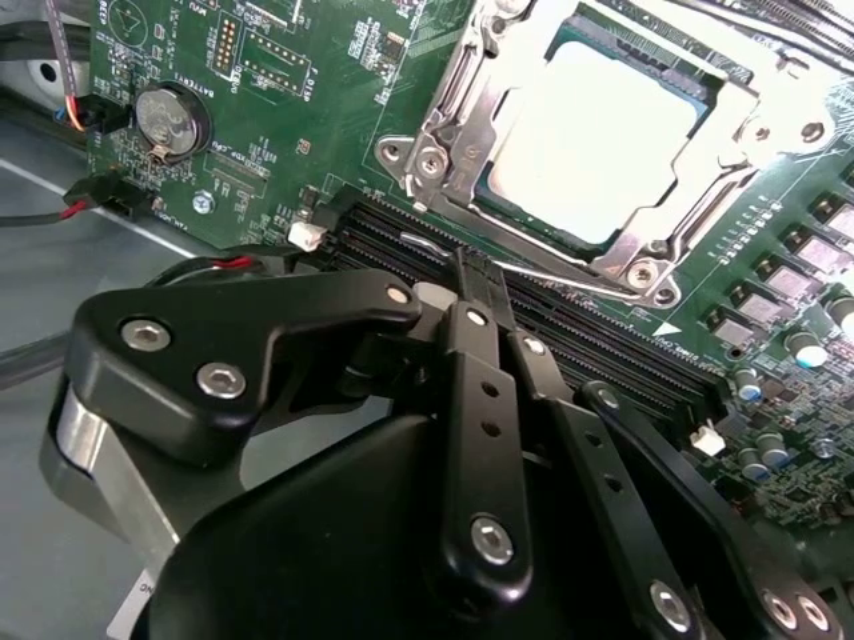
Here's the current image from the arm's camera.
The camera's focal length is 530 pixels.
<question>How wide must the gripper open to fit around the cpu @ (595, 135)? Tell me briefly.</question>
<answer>A gripper closing on the cpu @ (595, 135) needs an opening of about 4.4 centimeters.</answer>
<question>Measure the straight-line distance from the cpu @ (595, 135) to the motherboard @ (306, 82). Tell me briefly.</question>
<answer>The direct distance between the cpu @ (595, 135) and the motherboard @ (306, 82) works out to 8.2 centimeters.</answer>
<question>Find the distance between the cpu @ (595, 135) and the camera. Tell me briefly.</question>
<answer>The distance from the camera to the cpu @ (595, 135) is 13.4 centimeters.</answer>
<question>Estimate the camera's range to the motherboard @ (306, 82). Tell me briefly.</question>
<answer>The range from the camera to the motherboard @ (306, 82) is 15.0 centimeters.</answer>
